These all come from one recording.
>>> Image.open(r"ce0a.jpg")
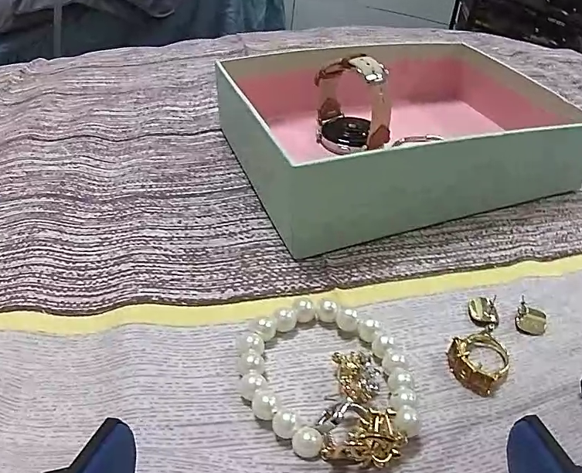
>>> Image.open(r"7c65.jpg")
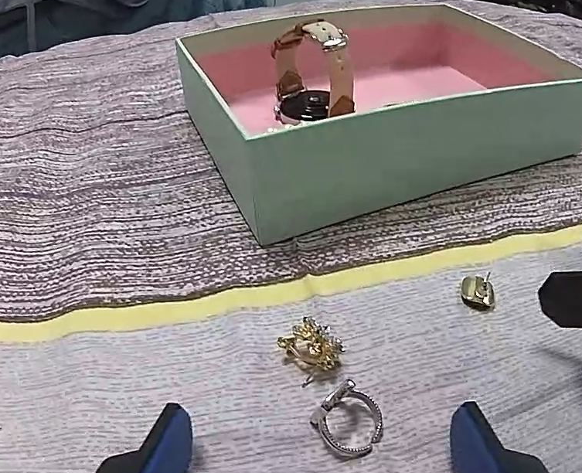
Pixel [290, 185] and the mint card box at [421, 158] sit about 6 cm from each other.
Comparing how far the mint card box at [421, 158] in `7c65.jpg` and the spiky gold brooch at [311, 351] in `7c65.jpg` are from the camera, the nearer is the spiky gold brooch.
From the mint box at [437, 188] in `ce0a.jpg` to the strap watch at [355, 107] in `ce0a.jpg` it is 14 cm.
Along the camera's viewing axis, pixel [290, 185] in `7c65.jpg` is 18 cm out.
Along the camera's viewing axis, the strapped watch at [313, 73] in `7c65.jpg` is 31 cm out.
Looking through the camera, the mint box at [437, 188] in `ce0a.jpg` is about 22 cm away.
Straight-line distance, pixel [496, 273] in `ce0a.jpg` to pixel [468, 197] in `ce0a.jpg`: 4 cm.
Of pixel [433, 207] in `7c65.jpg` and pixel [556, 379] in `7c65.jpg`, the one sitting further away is pixel [433, 207] in `7c65.jpg`.
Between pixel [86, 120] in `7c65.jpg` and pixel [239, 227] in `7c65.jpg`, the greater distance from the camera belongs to pixel [86, 120] in `7c65.jpg`.
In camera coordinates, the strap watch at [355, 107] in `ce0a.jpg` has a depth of 34 cm.
